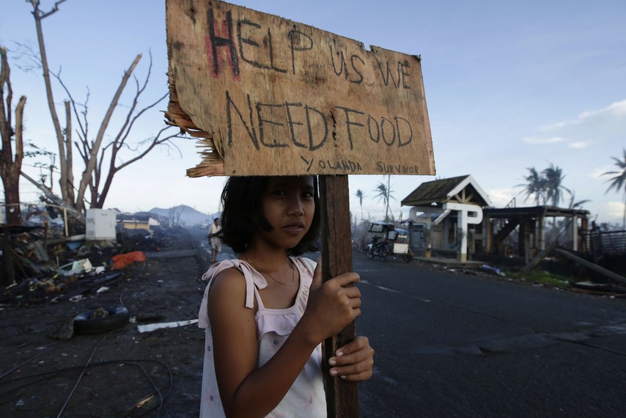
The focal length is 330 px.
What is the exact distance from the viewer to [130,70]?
18526 millimetres

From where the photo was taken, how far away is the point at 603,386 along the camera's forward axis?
11.0ft

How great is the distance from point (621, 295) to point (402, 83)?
1126 cm

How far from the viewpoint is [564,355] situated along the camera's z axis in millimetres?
4162

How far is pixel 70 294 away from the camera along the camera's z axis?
698 centimetres

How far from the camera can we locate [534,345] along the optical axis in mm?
4495

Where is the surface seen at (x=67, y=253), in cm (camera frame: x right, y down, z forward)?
(-935, 168, 1203)

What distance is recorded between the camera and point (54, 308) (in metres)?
6.06

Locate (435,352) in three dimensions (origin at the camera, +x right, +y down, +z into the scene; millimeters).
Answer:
(1500, 1762, 4095)

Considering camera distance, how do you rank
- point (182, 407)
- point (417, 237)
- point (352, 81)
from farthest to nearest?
point (417, 237) → point (182, 407) → point (352, 81)

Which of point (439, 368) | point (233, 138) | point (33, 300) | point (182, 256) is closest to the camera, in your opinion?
point (233, 138)

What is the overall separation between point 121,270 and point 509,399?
10.0 metres

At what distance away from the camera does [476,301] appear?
721 centimetres

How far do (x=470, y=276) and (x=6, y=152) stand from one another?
60.1 ft

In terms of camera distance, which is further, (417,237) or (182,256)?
(417,237)

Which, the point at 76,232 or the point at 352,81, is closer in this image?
the point at 352,81

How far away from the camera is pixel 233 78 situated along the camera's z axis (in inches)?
38.3

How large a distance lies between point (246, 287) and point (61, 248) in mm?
15292

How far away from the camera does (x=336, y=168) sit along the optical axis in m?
1.07

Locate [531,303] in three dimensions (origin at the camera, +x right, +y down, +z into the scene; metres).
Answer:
(4.66, 2.04, 7.27)

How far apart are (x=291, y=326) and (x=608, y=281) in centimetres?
1388

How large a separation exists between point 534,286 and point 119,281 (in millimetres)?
11977
